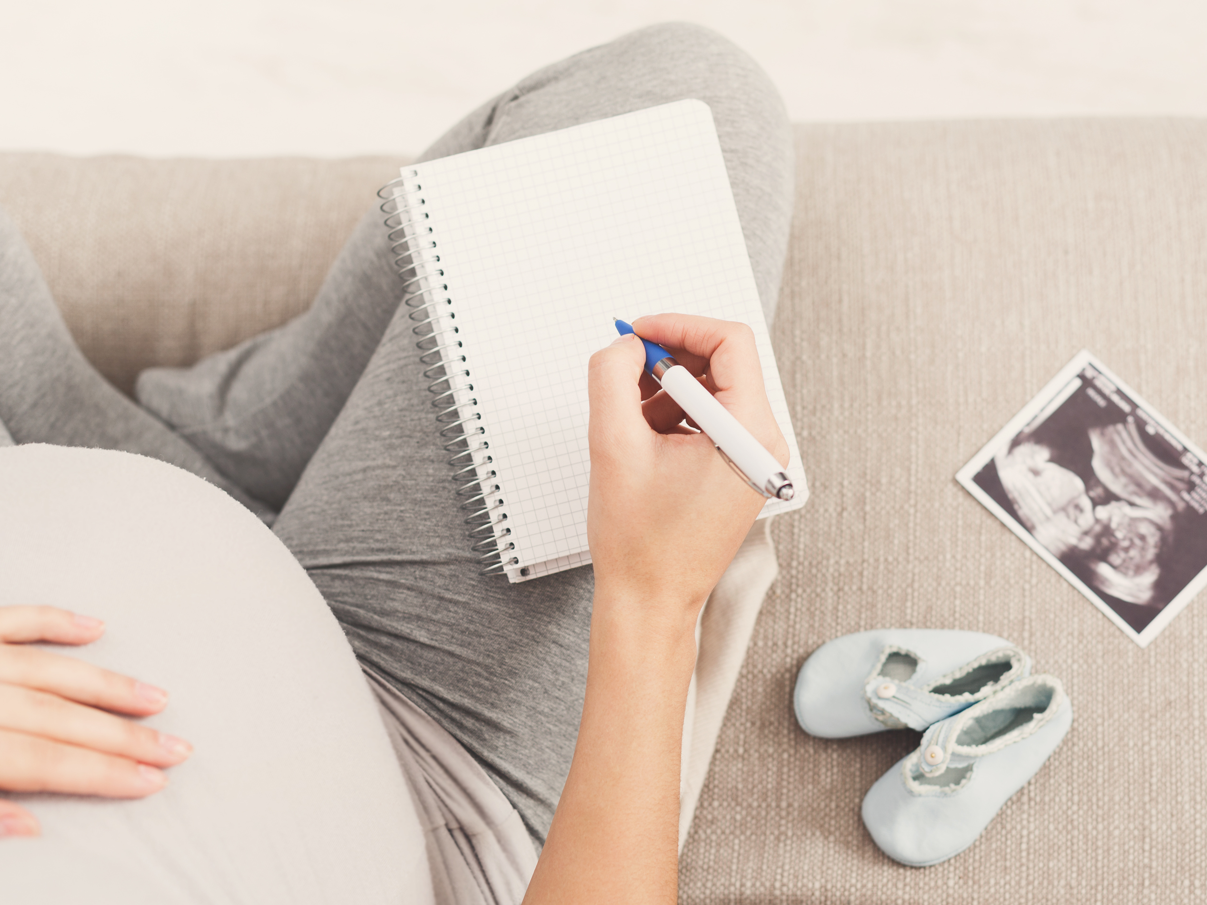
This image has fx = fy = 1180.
(1) How wide is the blue baby shoe at pixel (900, 679), for grasping purposes? Round it.
Solution: 0.05 metres
(2) What is the real-world size of the blue baby shoe at pixel (900, 679) at its longest? Round it.
Solution: 0.13 metres
(3) Pick the nearer of the spiral notebook at pixel (560, 303) and the blue baby shoe at pixel (900, 679).
Solution: the spiral notebook
(4) How much distance lies between the blue baby shoe at pixel (900, 679) and the spiral notebook at pixel (560, 303), point to point? Round it.
Solution: 0.27 metres
(5) how far away is the ultrasound photo at pixel (1113, 498) from the camera in this shot
Round it.
Solution: 0.67 metres
